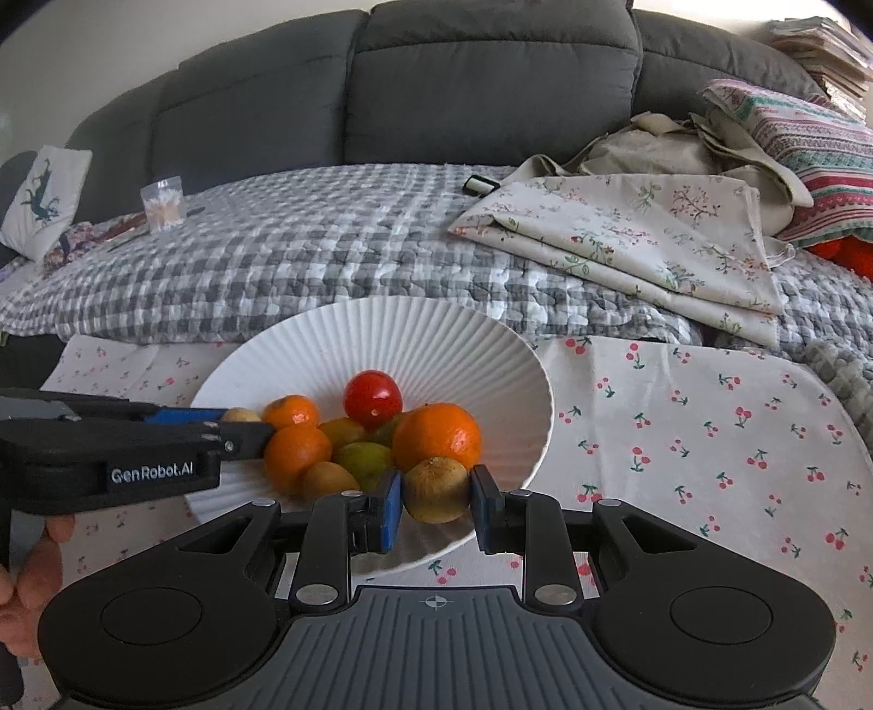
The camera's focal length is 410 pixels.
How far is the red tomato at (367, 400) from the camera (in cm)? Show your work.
True size ≈ 3.3 cm
Endpoints: (347, 415), (394, 382)
Size in the image = √((394 − 347)² + (415 − 382)²) = 57 px
Depth = focal length × true size / size in the image = 410 × 3.3 / 57 = 23.7 cm
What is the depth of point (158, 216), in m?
0.484
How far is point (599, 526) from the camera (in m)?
0.080
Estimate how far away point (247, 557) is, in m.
0.064
